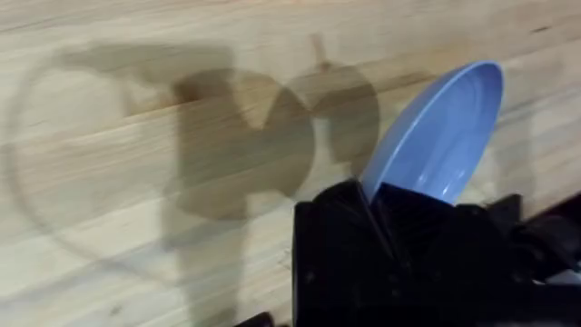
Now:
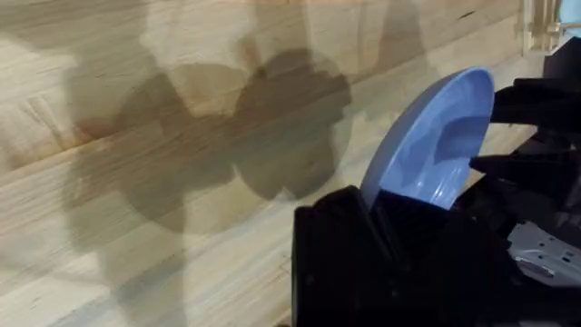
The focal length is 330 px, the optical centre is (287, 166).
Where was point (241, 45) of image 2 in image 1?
[310, 39]
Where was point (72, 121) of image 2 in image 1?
[173, 85]
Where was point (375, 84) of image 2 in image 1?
hidden
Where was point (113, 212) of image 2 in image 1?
[192, 163]
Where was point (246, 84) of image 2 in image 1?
[311, 72]
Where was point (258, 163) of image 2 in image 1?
[314, 144]
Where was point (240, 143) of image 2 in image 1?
[300, 123]
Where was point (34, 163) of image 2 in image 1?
[144, 113]
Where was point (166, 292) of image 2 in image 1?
[224, 245]
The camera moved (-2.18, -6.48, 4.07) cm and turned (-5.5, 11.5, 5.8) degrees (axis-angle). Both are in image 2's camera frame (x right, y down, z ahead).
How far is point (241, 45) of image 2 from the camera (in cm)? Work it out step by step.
In image 1: (310, 39)
Lens distortion: small
With the camera's turn undone = (310, 39) rotated by (5.5, -11.5, -5.8) degrees = (228, 1)
Parallax in y = 1 − 45 = -44 px
Pixels from centre = 1 − 166 = -165 px
Depth = (focal length × move down − pixels from centre × move ahead) / parallax = (330 × (-6.48) − (-165) × 4.07) / (-44) = (-2138.4 − (-671.55)) / (-44) = -1466.85 / (-44) = 33.3 cm
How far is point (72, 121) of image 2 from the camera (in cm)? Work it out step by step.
In image 1: (173, 85)
Lens distortion: small
With the camera's turn undone = (173, 85) rotated by (5.5, -11.5, -5.8) degrees = (77, 58)
Parallax in y = 58 − 121 = -63 px
Pixels from centre = 58 − 166 = -108 px
Depth = (focal length × move down − pixels from centre × move ahead) / parallax = (330 × (-6.48) − (-108) × 4.07) / (-63) = (-2138.4 − (-439.56)) / (-63) = -1698.84 / (-63) = 27.0 cm
